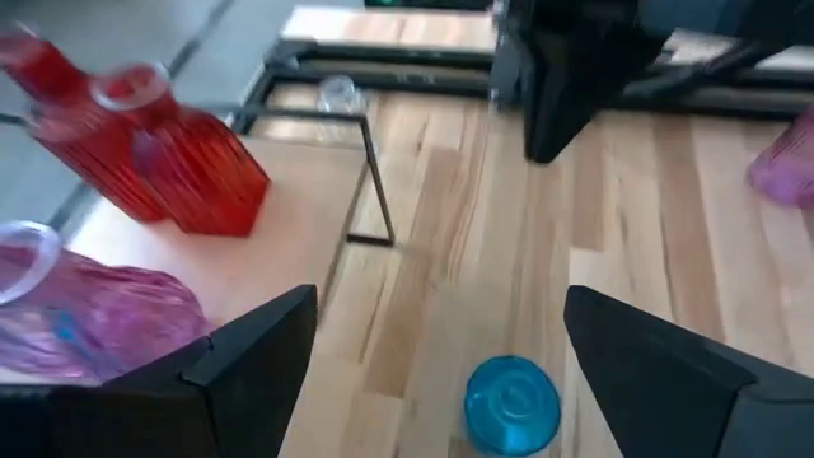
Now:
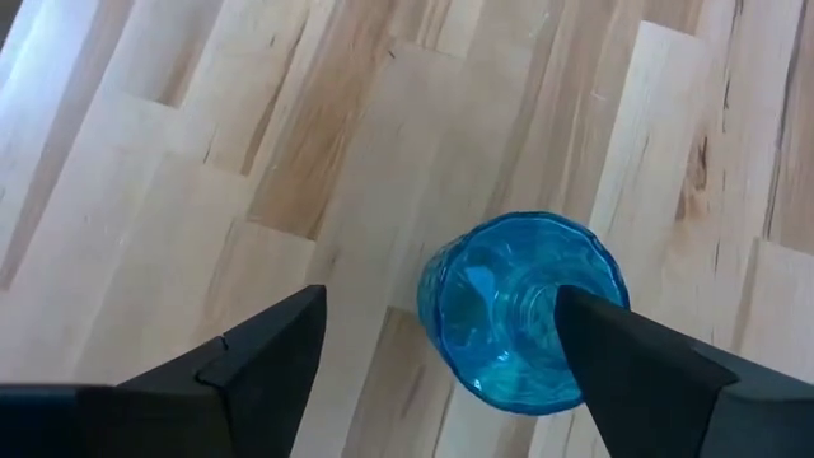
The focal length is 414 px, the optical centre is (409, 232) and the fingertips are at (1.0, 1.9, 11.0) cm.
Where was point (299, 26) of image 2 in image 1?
[381, 281]
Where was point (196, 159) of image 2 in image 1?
[332, 355]
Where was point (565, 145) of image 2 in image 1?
[540, 324]
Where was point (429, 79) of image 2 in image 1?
[457, 297]
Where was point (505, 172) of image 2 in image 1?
[508, 344]
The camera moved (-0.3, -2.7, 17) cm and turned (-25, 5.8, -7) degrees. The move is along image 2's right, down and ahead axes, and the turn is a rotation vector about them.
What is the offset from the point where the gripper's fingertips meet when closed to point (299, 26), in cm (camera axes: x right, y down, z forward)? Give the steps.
Same point in image 1: (381, 281)
Lens distortion: small
With the camera's turn undone = (381, 281) rotated by (25, -5.8, 7) degrees = (341, 88)
Shift in y = 88 - 26 = 62 px
Pixels from centre = 88 - 232 = -144 px
Depth = (focal length * move down - pixels from centre * move ahead) / shift = (414 * (-2.7) - (-144) * 17) / 62 = (-1117.8 - (-2448)) / 62 = 1330.2 / 62 = 21.5 cm
Right of the camera = (x - centre x) * depth / focal length = (299 - 409) * 21.5 / 414 = -5.7 cm
Down from the camera = (y - centre y) * depth / focal length = (26 - 232) * 21.5 / 414 = -10.7 cm
From the fingertips = (right, down, depth) - fingertips = (-5.7, -10.7, 21.5) - (1.0, 1.9, 11.0) = (-6.7, -12.6, 10.5) cm
Is that point where the fingertips would close? no
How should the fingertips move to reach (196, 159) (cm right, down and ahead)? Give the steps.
Same point in image 1: (332, 355)
Lens distortion: small
With the camera's turn undone = (332, 355) rotated by (25, -5.8, 7) degrees = (286, 159)
Shift in x = 286 - 196 = 90 px
Pixels from centre = 286 - 409 = -123 px
Depth = (focal length * move right - pixels from centre * move ahead) / shift = (414 * (-0.3) - (-123) * 17) / 90 = (-124.2 - (-2091)) / 90 = 1966.8 / 90 = 21.9 cm
Right of the camera = (x - centre x) * depth / focal length = (196 - 409) * 21.9 / 414 = -11.3 cm
Down from the camera = (y - centre y) * depth / focal length = (159 - 232) * 21.9 / 414 = -3.9 cm
From the fingertips = (right, down, depth) - fingertips = (-11.3, -3.9, 21.9) - (1.0, 1.9, 11.0) = (-12.3, -5.8, 10.9) cm
Is that point where the fingertips would close? no
